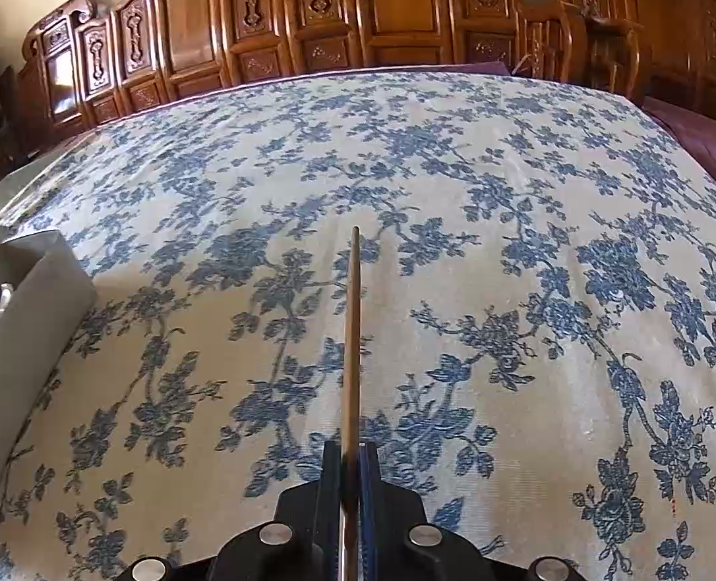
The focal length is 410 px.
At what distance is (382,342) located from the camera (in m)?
0.18

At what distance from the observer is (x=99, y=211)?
350 millimetres

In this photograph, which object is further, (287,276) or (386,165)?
(386,165)

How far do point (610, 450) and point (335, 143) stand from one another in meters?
0.32

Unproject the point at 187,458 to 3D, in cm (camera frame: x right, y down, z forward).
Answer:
(-7.1, 6.7, 14.7)

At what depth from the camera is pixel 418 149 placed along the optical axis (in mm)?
333

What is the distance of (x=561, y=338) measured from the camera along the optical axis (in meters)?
0.17

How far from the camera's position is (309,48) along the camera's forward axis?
1104 mm

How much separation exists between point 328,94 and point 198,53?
3.302 ft

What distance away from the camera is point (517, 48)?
957 mm

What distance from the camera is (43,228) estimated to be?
0.36 meters

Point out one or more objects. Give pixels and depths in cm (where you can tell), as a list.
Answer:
- blue floral cloth (550, 307): 18.6 cm
- brown wooden chopstick (352, 333)

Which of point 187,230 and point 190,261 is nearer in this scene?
point 190,261

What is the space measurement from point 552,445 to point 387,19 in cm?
124.3

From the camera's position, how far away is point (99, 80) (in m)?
1.24

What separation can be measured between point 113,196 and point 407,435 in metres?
0.37

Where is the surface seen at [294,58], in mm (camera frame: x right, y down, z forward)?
(-192, -744, 1129)

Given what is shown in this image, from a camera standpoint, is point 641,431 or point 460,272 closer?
point 641,431
